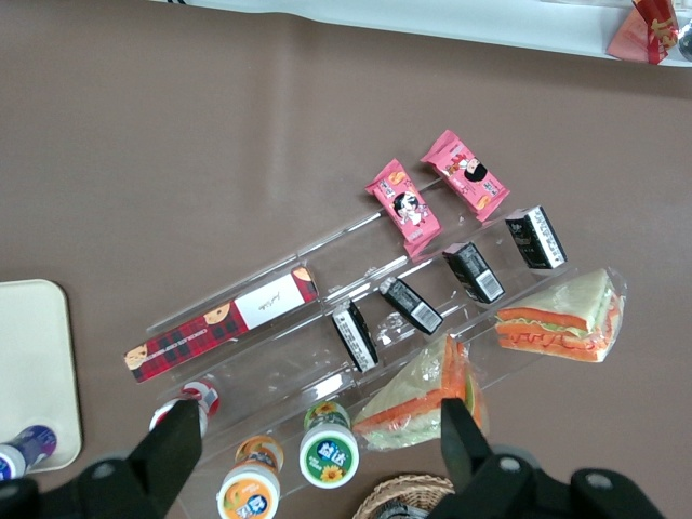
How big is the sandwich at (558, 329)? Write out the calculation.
Actual size ≈ 12.2 cm
Edges: (513, 347), (623, 306)
Size in the image = √((623 - 513)² + (347 - 306)²) = 117 px
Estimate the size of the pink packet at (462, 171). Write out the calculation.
Actual size ≈ 12.1 cm
Edges: (435, 143), (496, 207)
Size in the image = √((496 - 435)² + (207 - 143)²) = 88 px
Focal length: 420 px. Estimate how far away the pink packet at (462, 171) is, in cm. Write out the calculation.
Distance from the camera = focal length × actual size / size in the image = 420 × 12.1 / 88 = 57.8 cm
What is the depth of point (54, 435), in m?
0.58
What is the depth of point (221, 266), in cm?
59.8
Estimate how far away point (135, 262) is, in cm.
58.9
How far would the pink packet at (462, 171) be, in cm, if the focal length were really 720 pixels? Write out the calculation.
Distance from the camera = focal length × actual size / size in the image = 720 × 12.1 / 88 = 99.0 cm
